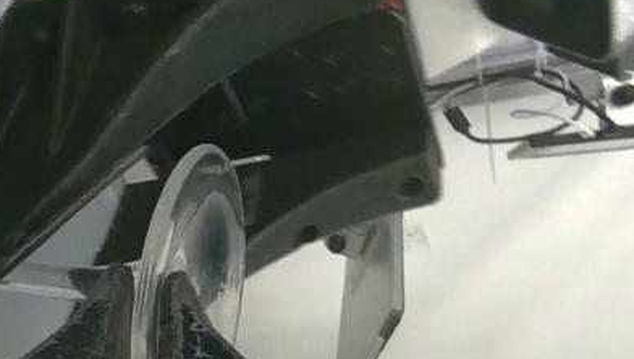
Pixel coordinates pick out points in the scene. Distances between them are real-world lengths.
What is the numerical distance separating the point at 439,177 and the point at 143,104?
0.09m

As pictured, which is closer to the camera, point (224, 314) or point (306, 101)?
point (224, 314)

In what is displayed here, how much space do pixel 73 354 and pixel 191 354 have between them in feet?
0.05

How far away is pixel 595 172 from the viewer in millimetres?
1148

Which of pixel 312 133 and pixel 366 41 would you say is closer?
pixel 366 41

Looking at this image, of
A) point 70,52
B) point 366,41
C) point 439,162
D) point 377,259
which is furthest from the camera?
point 377,259

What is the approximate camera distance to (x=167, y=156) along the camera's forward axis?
0.699 ft

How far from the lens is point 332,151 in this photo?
207 mm

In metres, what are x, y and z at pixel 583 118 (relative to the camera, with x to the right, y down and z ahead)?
(0.251, -0.058, 0.733)

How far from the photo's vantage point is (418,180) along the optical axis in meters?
0.21

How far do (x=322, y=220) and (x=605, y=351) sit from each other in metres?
1.42

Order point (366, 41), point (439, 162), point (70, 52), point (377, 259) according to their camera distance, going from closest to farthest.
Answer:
point (70, 52), point (366, 41), point (439, 162), point (377, 259)

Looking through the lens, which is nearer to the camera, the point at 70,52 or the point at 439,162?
the point at 70,52

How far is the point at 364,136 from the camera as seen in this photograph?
207 mm

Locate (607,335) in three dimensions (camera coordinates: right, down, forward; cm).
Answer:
(53.7, 29.6, 143.8)

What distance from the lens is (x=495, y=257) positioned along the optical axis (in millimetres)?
1284

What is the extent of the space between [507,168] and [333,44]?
987 millimetres

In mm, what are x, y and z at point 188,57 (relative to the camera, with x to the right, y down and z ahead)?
(-29, -27, 154)

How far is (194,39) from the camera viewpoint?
153 mm

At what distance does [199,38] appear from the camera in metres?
0.15

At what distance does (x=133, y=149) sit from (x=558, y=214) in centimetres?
113.9

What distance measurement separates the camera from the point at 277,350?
1448 millimetres
